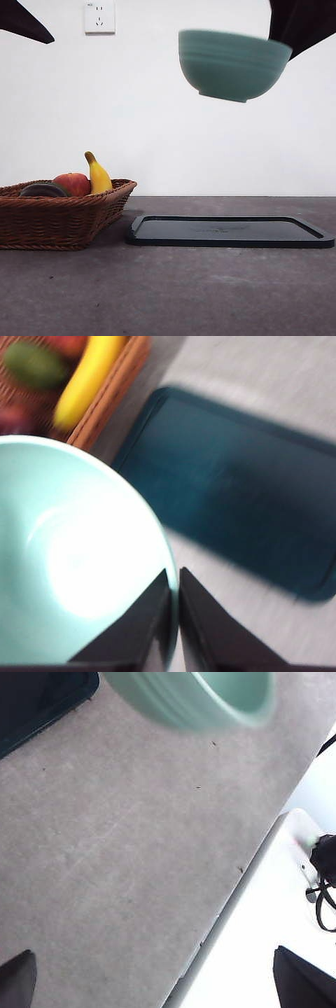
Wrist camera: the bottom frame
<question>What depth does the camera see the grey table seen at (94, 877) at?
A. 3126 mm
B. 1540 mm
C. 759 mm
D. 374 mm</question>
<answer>D</answer>
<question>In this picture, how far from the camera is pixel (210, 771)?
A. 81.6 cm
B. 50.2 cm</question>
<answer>B</answer>
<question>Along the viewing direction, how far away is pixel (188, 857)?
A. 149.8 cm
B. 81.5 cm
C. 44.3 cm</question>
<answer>C</answer>
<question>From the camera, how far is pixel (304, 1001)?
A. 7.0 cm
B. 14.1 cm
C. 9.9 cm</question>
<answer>C</answer>
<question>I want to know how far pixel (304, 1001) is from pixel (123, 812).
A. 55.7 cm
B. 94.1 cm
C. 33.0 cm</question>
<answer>C</answer>
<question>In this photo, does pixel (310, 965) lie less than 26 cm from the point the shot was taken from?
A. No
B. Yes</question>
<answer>B</answer>
